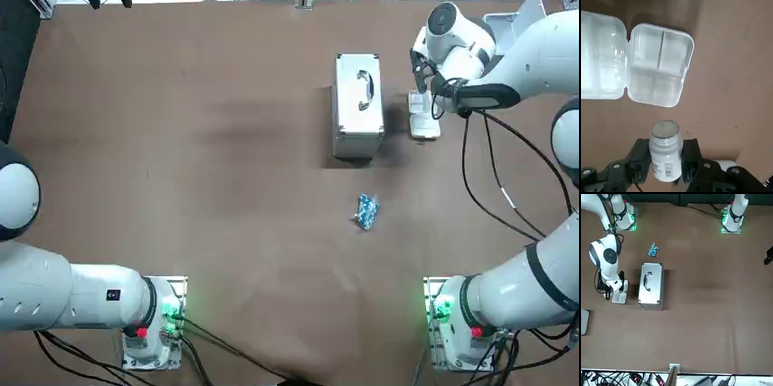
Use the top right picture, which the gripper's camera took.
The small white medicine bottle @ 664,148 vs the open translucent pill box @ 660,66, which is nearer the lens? the small white medicine bottle
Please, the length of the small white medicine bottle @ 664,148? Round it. 5 cm
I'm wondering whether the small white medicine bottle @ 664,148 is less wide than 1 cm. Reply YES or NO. NO
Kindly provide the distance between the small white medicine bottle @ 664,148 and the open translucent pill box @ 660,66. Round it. 12 cm
